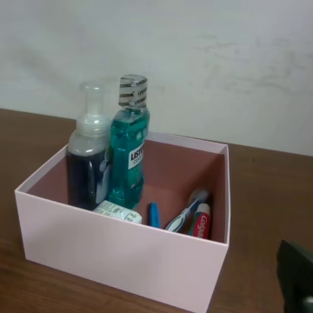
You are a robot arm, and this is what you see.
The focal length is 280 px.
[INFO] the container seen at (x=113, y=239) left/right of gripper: left
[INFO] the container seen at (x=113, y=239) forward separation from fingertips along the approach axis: 12.2 centimetres
